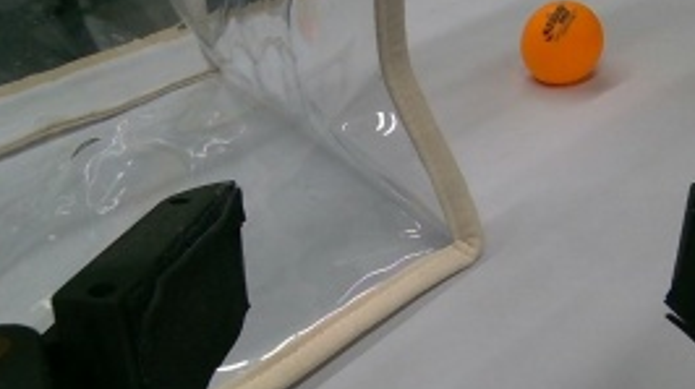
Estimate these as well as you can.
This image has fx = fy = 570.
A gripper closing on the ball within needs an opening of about 4.0cm.
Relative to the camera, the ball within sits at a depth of 26.6cm.
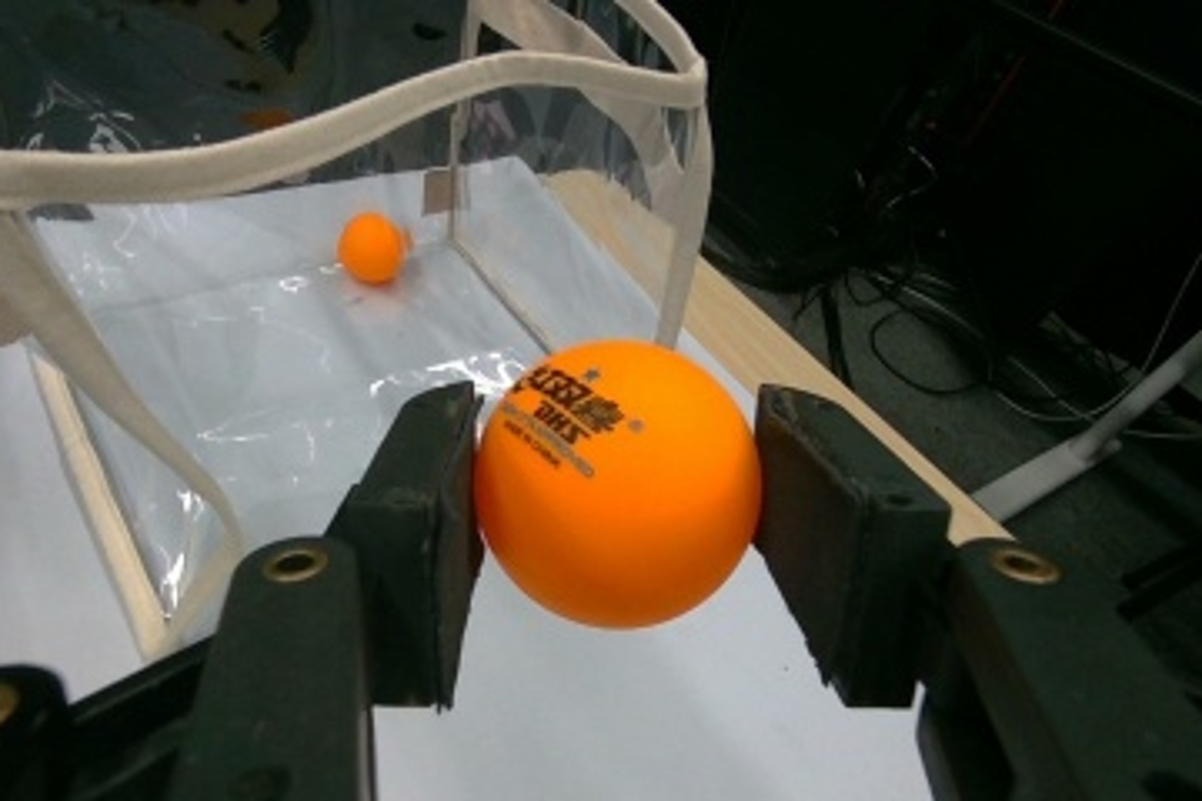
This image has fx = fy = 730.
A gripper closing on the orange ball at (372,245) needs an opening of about 3.6cm.
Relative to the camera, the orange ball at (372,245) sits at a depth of 41.7cm.
